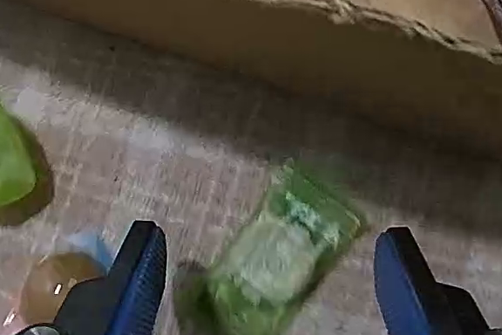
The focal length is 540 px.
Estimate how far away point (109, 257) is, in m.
0.140
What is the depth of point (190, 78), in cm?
15.3
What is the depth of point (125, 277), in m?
0.095
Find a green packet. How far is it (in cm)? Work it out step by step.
Position in the image: (275, 270)
Opposite edges: (237, 232), (313, 289)
Span in pixels = √((313 − 237)² + (289 − 232)²) = 95 px
Real span ≈ 2.4 cm
Depth = focal length × real span / span in pixels = 540 × 2.4 / 95 = 13.6 cm
